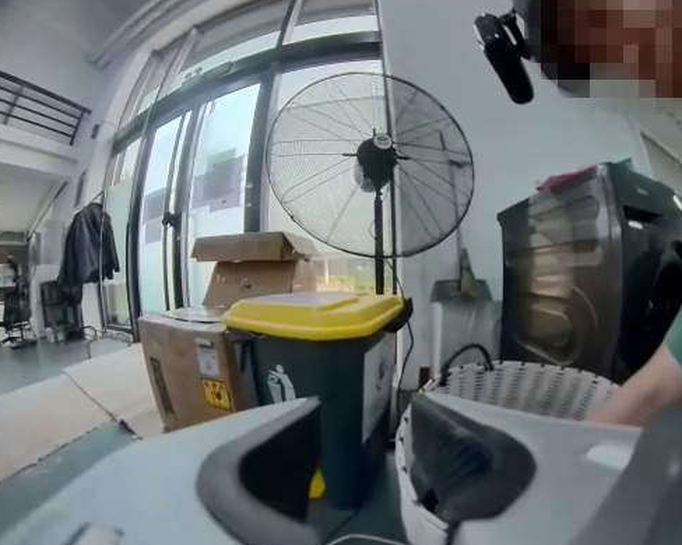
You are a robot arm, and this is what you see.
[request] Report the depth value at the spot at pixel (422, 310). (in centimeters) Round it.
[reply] 94 centimeters.
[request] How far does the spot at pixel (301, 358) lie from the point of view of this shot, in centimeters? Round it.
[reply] 35 centimeters.
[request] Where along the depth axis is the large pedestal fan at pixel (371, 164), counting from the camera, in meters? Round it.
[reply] 0.72 meters.
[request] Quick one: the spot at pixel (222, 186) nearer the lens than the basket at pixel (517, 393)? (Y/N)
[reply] N.
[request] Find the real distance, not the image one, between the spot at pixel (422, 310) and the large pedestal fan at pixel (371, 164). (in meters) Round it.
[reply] 0.68 meters.
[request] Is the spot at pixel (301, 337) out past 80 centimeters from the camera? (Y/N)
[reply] N.
